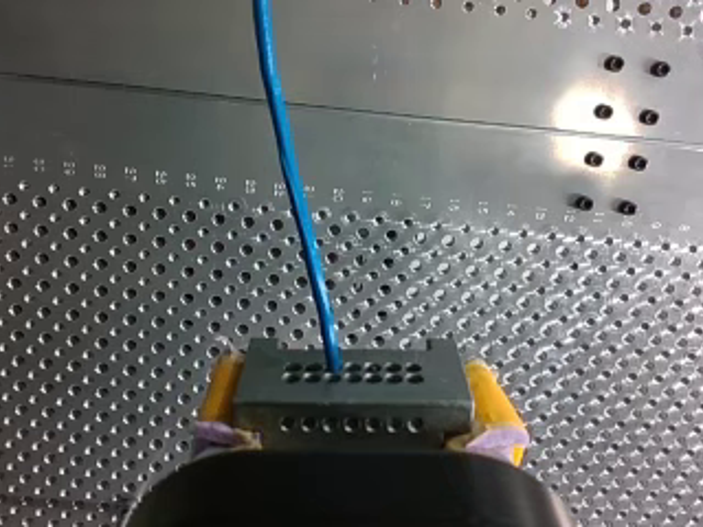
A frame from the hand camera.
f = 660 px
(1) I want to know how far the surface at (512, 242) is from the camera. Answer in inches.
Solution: 18.2
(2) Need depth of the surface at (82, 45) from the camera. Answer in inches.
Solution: 16.6
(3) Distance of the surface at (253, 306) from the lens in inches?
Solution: 18.6
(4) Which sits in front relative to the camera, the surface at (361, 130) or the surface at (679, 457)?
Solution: surface at (361, 130)
